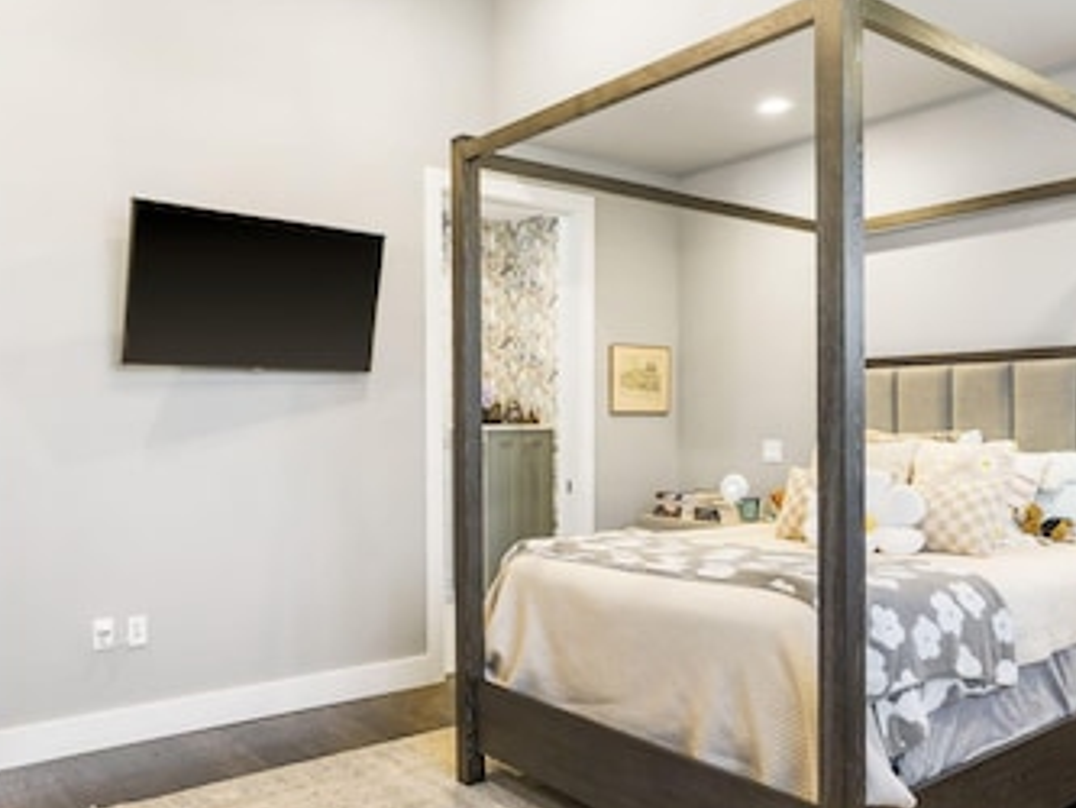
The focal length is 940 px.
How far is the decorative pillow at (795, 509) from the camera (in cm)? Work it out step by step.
Edges: (803, 467), (790, 541)
Real size ≈ 27.6 cm
Size in pixels = √((803 - 790)² + (541 - 467)²) = 75 px
Distance from the camera = focal length · real size / size in pixels = 940 · 27.6 / 75 = 345.9 cm
